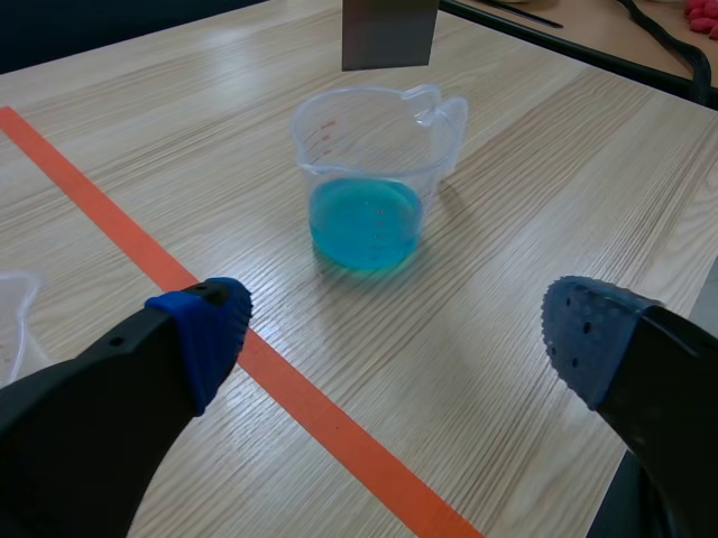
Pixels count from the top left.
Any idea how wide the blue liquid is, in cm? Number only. 6.9
